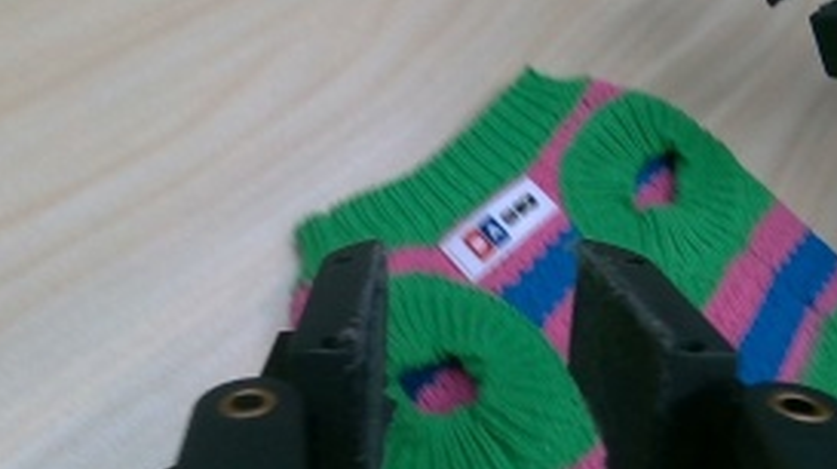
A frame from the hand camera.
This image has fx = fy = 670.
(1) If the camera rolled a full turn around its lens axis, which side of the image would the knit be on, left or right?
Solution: right
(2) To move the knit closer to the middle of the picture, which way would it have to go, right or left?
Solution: left
